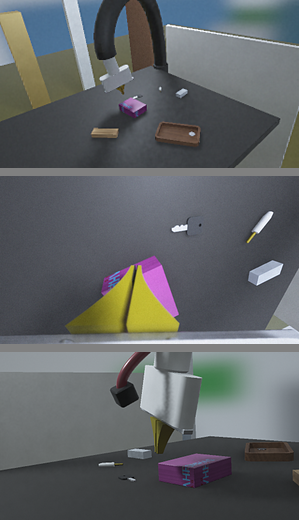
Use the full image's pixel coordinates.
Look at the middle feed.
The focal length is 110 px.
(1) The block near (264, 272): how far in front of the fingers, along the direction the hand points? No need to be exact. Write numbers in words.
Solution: three inches
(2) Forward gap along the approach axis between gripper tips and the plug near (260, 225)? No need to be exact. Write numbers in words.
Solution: three inches
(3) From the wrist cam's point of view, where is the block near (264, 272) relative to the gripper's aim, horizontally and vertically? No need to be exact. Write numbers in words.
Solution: nine inches right and three inches down
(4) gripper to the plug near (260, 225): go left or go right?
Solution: right
